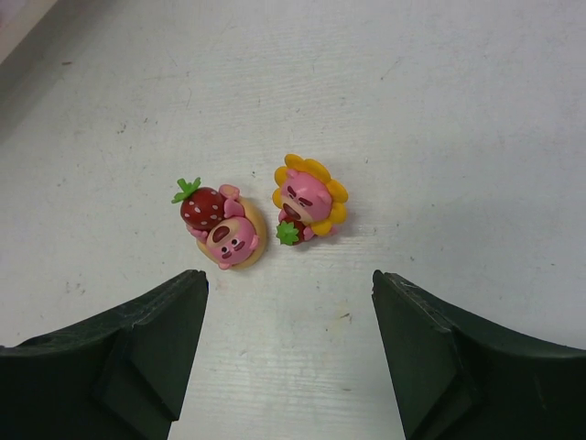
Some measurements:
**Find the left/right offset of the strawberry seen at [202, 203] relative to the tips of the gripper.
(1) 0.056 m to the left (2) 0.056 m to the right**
1

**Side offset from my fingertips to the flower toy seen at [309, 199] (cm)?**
1.4 cm to the right

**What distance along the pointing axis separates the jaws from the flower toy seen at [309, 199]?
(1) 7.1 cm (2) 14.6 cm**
1

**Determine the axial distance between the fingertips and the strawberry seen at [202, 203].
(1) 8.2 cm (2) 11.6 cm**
1

